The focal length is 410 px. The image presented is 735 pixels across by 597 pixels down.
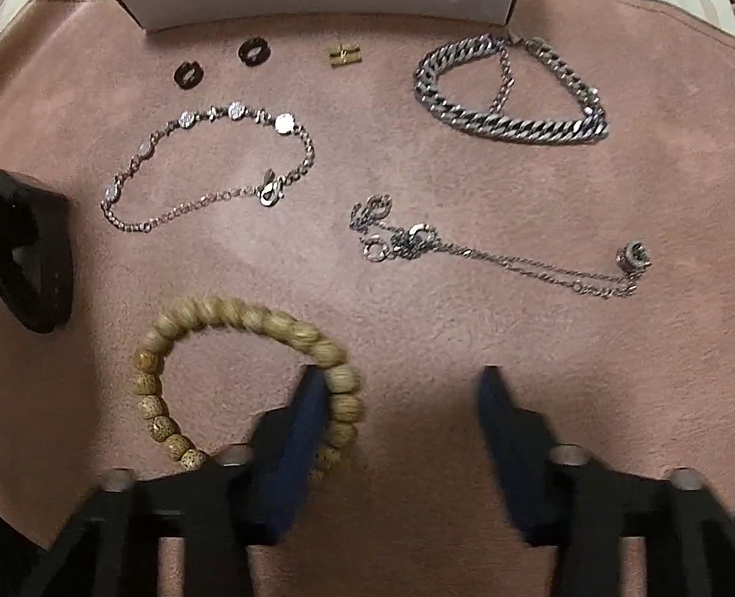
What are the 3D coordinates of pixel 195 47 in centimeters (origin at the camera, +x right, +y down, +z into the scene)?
(-8.1, -11.2, 15.0)

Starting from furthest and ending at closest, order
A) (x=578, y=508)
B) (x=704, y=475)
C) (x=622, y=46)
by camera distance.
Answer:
(x=622, y=46) > (x=704, y=475) > (x=578, y=508)

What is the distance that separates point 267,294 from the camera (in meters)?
0.13

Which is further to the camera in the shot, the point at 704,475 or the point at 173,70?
the point at 173,70

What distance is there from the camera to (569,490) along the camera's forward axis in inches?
2.69

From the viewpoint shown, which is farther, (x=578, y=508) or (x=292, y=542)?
(x=292, y=542)

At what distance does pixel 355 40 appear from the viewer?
14.3 centimetres

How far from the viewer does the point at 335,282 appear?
5.24 inches

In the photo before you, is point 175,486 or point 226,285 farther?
point 226,285

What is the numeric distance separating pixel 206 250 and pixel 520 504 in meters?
0.12

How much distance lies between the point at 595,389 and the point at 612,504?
0.07 metres

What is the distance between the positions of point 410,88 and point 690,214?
124mm

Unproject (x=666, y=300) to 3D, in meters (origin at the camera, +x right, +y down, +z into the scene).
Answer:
(0.110, 0.002, 0.122)

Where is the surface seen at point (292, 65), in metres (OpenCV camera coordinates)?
(-0.032, -0.093, 0.144)

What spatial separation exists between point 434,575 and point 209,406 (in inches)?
3.87

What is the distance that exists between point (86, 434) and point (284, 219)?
123 mm

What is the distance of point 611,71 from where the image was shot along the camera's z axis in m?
0.13

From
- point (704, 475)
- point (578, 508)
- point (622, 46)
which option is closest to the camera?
point (578, 508)

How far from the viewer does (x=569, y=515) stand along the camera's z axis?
0.199ft

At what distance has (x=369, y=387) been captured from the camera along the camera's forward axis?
12.9cm

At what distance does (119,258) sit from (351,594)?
153 millimetres

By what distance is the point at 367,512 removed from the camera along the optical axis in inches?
4.89

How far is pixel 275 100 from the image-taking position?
142 mm
